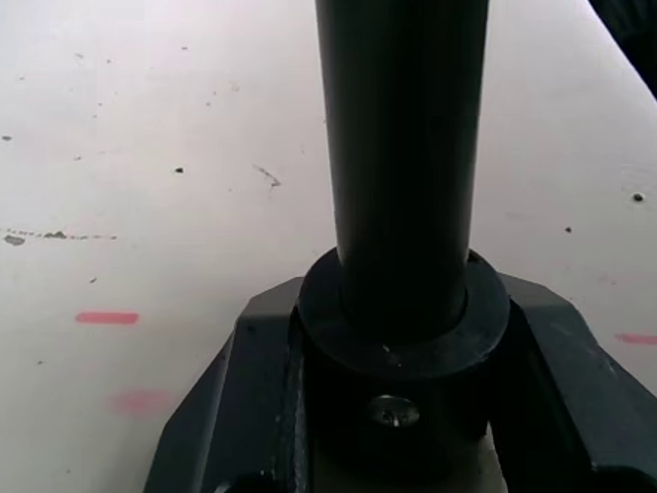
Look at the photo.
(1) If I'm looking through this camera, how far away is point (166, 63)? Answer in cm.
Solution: 17.5
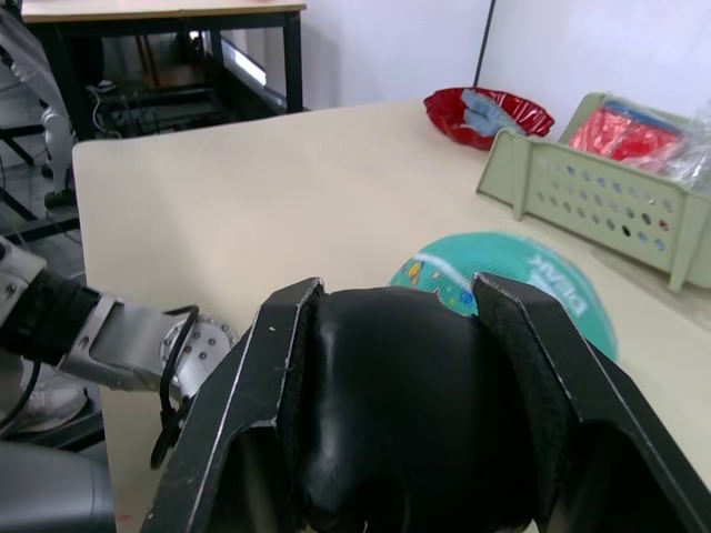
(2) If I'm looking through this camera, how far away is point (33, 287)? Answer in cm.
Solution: 28.0
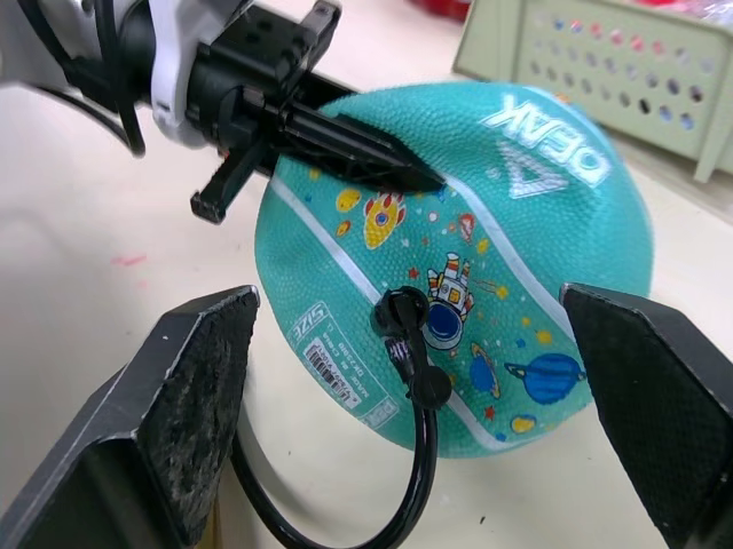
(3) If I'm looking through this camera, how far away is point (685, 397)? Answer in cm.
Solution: 6.4
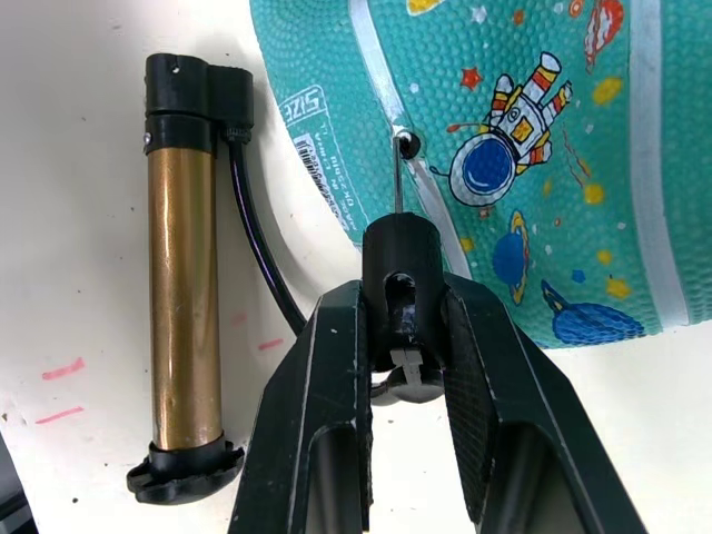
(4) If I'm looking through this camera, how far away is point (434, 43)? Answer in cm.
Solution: 10.7
